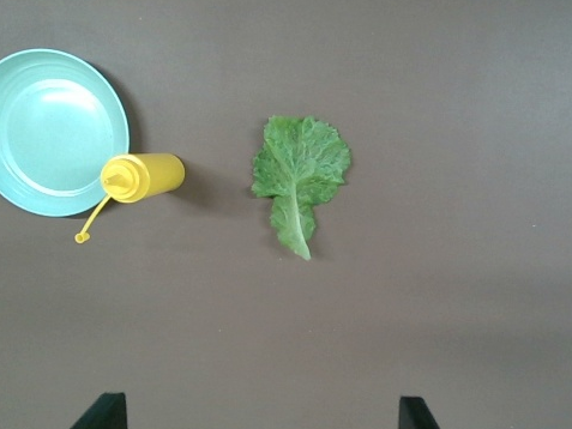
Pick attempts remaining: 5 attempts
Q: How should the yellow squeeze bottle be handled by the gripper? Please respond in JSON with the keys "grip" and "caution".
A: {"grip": "Hold the body of the bottle gently from both sides.", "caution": "Avoid squeezing hard, as any contents could be expelled through the nozzle."}
Q: What's the depth of point (423, 241) in this frame, in m? A rough figure will do.
A: 0.58m
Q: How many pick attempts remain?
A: There are 5 pick attempts remaining.
Q: Please tell me whether point (114, 161) or point (449, 344) is farther from the camera.
A: point (449, 344)
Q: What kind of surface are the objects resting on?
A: A plain, greyish-brown flat surface
Q: How far away does the lettuce leaf at (297, 177) sit from the point where this was shot, in m? A rough figure will do.
A: 0.57m
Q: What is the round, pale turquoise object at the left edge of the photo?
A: It is a plate.
Q: Checking: how far is the yellow bottle at (145, 175) from my camera right now, in m? A rough figure will do.
A: 0.46m
